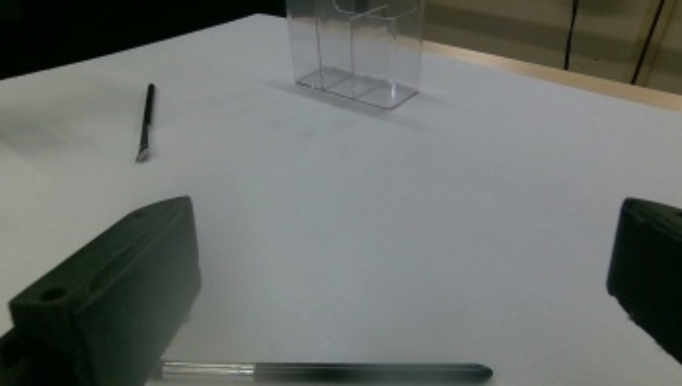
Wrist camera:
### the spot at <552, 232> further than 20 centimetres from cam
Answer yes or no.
Yes.

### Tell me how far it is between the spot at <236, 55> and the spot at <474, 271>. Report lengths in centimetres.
43.3

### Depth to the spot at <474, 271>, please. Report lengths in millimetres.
232

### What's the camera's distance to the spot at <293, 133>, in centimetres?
37.1

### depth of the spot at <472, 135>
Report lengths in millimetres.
352

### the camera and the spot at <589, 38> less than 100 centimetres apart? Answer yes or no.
No.

